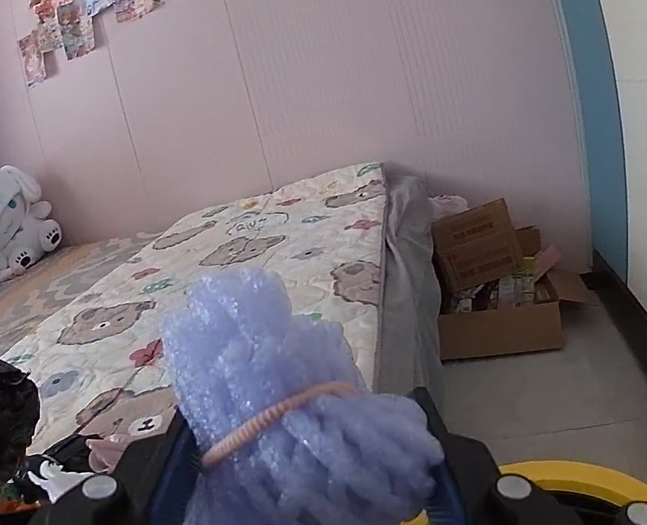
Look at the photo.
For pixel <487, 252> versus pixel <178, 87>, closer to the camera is pixel <487, 252>.
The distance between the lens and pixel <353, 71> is 1.572 m.
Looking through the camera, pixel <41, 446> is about 0.483 m away.
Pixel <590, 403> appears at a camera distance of 1.075 m.
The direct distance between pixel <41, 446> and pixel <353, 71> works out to 1.513 m.
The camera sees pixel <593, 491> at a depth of 0.309 m.
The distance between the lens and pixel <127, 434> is 0.480 m.
